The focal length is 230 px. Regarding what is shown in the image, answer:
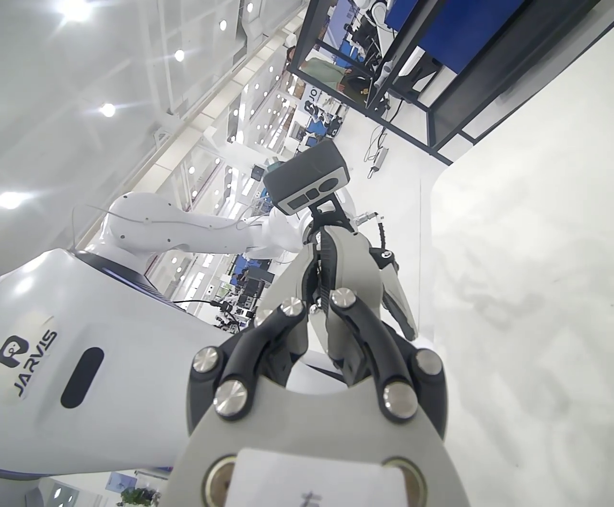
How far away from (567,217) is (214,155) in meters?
5.63

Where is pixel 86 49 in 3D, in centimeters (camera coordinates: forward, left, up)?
(254.3, 292.5, 247.1)

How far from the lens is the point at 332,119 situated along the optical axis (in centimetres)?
453.2

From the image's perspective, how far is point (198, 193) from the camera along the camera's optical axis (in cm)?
506.9

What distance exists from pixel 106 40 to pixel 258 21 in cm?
351.9

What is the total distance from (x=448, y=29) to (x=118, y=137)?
481.6 centimetres

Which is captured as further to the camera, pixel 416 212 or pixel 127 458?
pixel 416 212

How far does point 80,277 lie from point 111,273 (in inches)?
1.51

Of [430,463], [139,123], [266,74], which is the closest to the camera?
[430,463]

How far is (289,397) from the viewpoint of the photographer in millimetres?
58

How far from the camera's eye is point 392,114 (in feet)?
7.99

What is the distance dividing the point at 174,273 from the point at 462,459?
18.821 feet

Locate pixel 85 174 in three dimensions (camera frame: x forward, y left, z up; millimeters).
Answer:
(3391, 3672, 1106)

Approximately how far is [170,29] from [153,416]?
5351mm

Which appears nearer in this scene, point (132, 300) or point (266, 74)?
point (132, 300)

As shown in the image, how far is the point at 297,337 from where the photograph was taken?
82mm

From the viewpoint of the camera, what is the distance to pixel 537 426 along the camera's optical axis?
0.18 metres

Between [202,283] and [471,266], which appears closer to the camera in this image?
[471,266]

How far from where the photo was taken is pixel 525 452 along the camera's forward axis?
0.18 metres

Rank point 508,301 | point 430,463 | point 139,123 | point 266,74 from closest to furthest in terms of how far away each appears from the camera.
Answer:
point 430,463
point 508,301
point 139,123
point 266,74

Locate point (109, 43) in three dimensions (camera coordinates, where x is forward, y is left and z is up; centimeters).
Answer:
(275.2, 279.0, 270.8)

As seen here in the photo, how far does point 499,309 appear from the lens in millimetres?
252

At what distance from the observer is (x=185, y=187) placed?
4.86 meters
